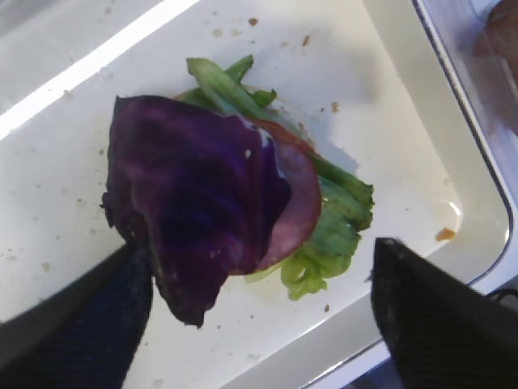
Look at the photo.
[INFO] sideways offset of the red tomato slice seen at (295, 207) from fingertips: Right by 0.5 in.
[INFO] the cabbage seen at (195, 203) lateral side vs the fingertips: Left.
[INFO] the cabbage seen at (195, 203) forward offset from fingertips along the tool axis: 1.0 in.
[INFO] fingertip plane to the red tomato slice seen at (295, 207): 1.3 in.
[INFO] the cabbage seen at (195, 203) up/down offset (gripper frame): Up by 0.4 in.
